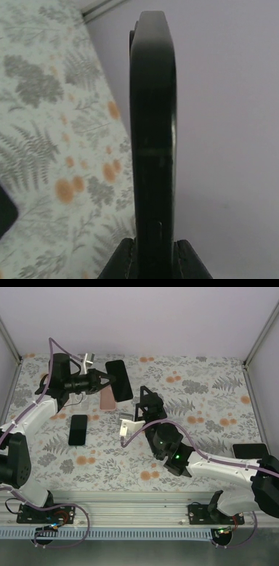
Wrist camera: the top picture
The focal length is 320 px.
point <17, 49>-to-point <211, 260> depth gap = 29.4 cm.
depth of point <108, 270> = 7.0 cm.
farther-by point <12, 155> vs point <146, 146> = 36.8 cm.
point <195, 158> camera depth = 77.4 cm.
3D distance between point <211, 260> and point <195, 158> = 27.1 cm.
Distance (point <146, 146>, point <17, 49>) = 51.1 cm.
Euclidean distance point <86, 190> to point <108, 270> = 48.6 cm.
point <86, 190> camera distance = 54.5 cm.
